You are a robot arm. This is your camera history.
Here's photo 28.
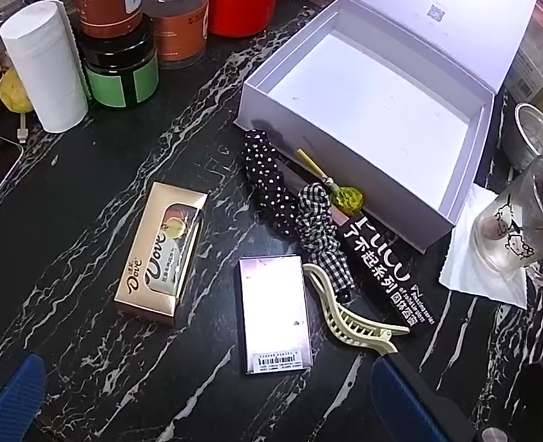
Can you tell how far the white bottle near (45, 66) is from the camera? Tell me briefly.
Approximately 269 millimeters.
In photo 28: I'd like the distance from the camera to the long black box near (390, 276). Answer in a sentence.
It's roughly 316 millimeters from the lens.
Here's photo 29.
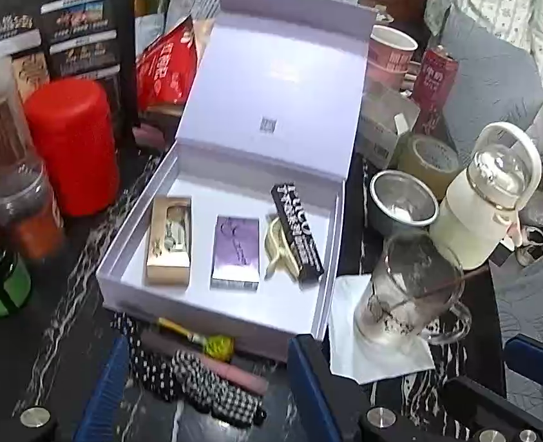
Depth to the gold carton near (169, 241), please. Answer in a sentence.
I'd say 404 millimeters.
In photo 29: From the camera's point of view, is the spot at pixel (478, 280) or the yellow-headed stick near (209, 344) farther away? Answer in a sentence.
It would be the spot at pixel (478, 280).
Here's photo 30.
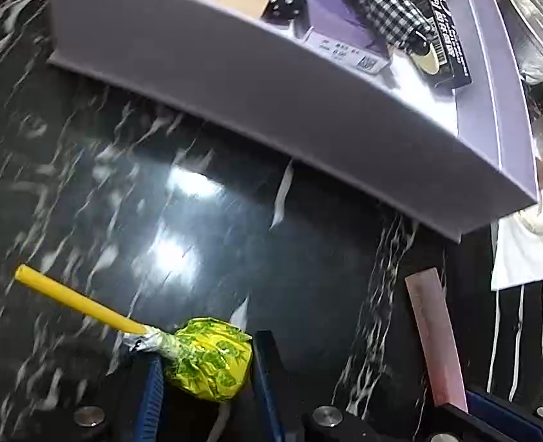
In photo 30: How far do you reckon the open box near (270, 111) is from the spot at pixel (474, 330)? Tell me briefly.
Best guess: 158 millimeters.
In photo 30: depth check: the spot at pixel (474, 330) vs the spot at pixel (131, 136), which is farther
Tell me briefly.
the spot at pixel (474, 330)
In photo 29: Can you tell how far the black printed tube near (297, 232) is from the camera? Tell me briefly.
Somewhere near 448 millimeters.
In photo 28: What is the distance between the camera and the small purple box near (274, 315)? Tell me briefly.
Looks like 295 millimeters.
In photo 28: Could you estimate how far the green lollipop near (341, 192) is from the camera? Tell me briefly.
343 millimeters or so.
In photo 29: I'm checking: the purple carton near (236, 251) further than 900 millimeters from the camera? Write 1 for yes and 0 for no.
0
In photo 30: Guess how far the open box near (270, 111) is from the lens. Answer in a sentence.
The open box near (270, 111) sits about 150 millimeters away.
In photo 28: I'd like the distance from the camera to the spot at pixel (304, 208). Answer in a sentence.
It's about 321 millimeters away.
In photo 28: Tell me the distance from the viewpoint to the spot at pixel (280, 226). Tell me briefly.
Close to 337 millimeters.
